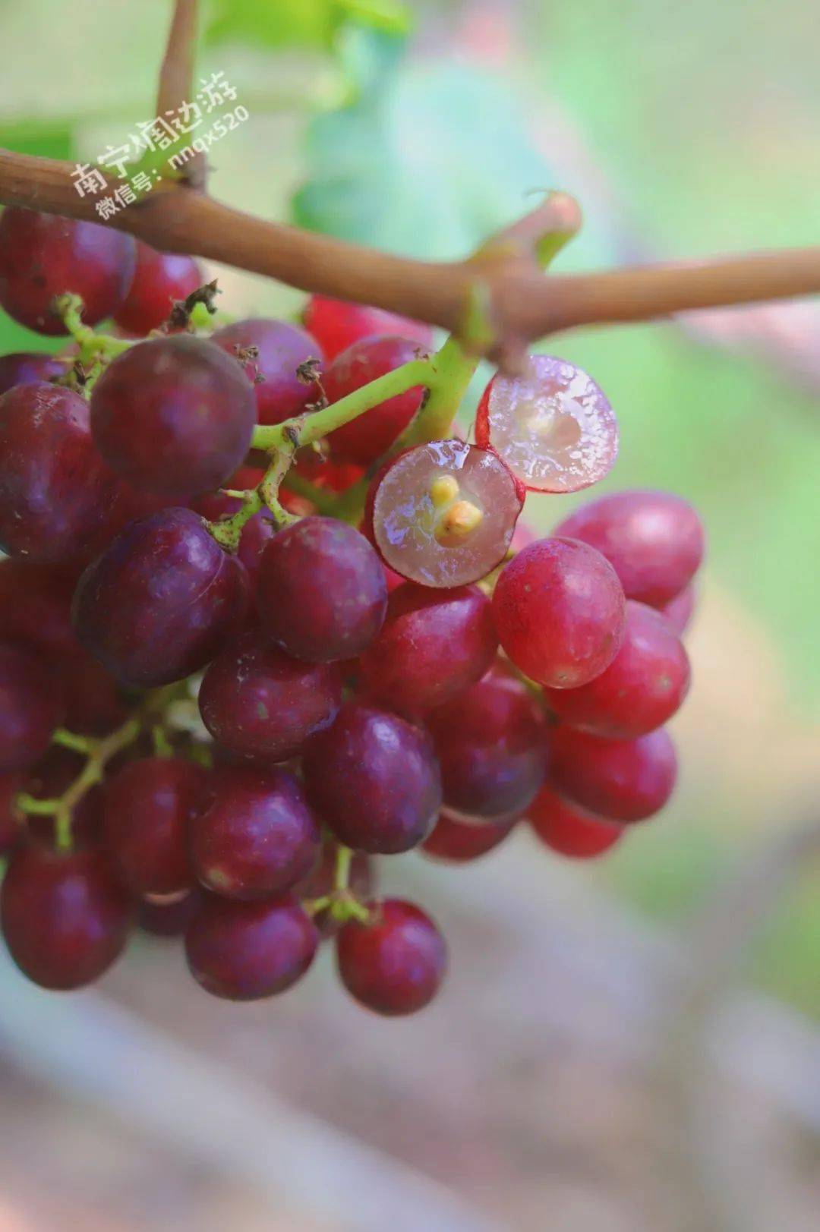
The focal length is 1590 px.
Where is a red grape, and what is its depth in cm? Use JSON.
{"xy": [159, 600], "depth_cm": 20.5}
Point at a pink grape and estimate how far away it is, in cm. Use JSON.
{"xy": [560, 612], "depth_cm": 21.4}
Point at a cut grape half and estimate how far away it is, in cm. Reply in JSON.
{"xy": [444, 512], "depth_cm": 20.5}
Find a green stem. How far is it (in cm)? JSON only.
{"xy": [344, 408], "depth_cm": 20.3}
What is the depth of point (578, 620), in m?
0.21
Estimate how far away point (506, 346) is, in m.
0.18
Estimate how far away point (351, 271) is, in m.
0.18
